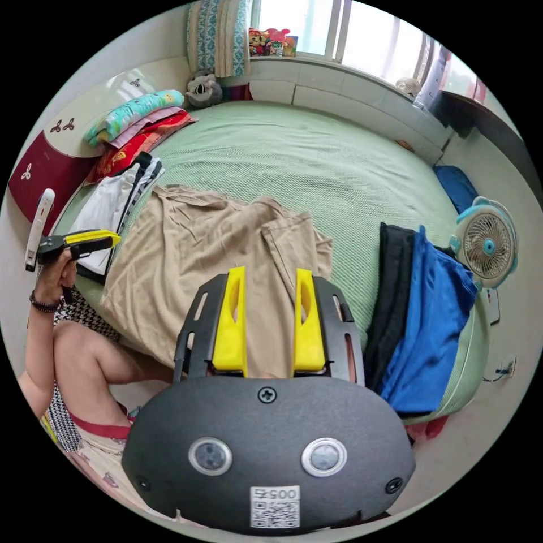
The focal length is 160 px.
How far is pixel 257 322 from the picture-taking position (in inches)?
9.42

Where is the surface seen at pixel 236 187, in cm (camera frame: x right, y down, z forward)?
(-9.1, -21.3, 34.7)

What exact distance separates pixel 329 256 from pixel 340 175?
0.295 metres

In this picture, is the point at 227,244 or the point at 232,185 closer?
the point at 227,244

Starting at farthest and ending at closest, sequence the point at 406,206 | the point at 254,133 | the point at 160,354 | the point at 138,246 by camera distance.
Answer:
the point at 254,133 → the point at 406,206 → the point at 138,246 → the point at 160,354

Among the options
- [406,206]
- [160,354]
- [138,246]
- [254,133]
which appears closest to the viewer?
[160,354]

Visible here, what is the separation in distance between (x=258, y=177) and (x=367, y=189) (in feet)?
1.027

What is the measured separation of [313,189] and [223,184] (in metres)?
0.228

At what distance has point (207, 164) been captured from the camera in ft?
1.248

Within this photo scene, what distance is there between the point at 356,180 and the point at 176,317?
0.568 meters

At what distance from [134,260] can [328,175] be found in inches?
21.44

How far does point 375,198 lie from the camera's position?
360 millimetres

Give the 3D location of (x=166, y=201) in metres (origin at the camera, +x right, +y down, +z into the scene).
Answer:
(-0.274, -0.186, 0.324)

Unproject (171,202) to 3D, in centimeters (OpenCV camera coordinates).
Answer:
(-25.6, -18.1, 32.3)

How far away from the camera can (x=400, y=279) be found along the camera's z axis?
20.1 centimetres

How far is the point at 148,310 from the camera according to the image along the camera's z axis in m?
0.239

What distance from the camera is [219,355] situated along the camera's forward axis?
2.42 inches

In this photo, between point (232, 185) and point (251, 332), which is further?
point (232, 185)

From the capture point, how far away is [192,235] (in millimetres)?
297

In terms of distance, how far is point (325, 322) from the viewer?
7.5cm

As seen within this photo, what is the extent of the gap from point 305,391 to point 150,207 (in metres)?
0.481

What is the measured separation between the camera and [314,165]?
0.401 m

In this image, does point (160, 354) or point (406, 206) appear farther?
point (406, 206)
